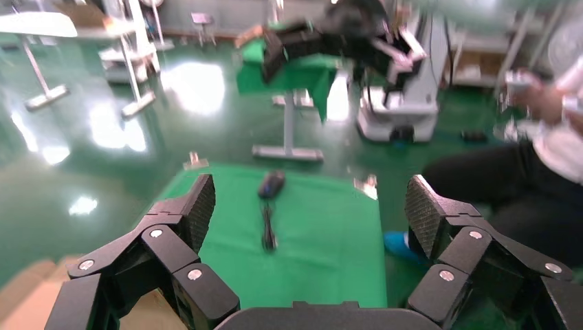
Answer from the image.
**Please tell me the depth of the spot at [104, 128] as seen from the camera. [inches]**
~104.3 in

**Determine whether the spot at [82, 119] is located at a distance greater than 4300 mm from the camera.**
No

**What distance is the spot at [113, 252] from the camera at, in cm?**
~9.6 cm

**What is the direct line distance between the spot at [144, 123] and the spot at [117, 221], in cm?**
~128.6 cm

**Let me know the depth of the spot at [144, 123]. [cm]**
~276.3 cm

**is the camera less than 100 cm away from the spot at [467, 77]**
No

